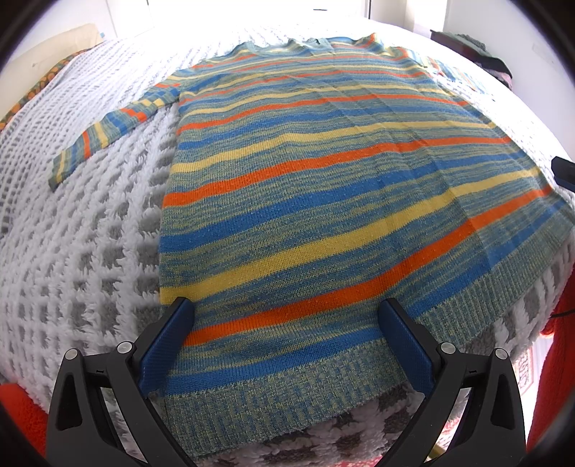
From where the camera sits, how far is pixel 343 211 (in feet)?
0.365

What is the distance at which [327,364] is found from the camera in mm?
82

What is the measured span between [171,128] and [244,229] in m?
0.152

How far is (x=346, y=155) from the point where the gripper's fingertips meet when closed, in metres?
0.095

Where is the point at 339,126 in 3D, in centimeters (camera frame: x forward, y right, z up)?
(14.7, 3.9, 8.2)

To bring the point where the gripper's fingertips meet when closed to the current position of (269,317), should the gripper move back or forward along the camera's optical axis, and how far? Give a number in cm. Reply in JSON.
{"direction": "back", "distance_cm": 3.8}

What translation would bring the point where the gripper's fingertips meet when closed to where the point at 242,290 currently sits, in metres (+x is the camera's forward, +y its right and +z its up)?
(-0.034, -0.020, 0.011)

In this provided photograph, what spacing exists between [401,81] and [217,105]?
0.229 meters

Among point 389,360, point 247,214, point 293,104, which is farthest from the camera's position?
point 293,104

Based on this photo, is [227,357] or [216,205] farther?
[216,205]

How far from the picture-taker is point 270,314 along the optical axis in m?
0.093

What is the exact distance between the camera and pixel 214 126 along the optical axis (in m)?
0.157

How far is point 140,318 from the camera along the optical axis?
93mm

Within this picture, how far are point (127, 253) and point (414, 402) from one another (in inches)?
7.08

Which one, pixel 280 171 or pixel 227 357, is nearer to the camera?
pixel 227 357

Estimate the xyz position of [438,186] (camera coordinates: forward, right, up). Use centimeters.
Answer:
(11.6, 9.9, 3.3)

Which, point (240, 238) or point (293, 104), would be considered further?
point (293, 104)

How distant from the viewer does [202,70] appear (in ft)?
0.877

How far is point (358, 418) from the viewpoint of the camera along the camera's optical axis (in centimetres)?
7.2

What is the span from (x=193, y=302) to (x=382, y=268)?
93 millimetres

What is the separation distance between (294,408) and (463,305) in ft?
0.317

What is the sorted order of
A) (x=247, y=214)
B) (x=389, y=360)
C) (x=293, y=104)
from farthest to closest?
(x=293, y=104) > (x=247, y=214) > (x=389, y=360)

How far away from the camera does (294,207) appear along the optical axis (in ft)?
0.372

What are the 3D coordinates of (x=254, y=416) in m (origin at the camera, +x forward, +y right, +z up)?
(0.069, -0.013, -0.074)

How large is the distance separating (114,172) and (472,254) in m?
0.282

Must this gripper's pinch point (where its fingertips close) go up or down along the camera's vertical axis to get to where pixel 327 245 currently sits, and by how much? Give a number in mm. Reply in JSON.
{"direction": "up", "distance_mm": 31}

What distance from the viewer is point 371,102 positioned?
0.167 meters
